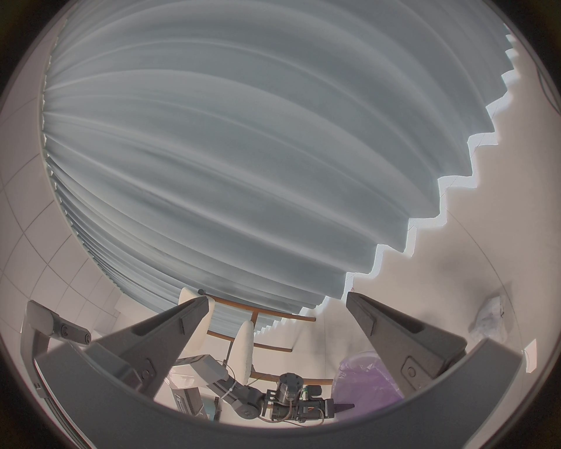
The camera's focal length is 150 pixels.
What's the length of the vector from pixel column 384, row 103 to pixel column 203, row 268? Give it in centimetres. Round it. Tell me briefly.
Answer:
Looks like 93 cm.
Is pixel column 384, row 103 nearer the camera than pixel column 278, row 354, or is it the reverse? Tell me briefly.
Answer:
Pixel column 384, row 103 sits closer.
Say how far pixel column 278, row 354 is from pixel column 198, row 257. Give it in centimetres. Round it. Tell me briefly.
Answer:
I'd say 104 cm.
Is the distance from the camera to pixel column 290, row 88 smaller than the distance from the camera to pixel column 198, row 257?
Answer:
yep
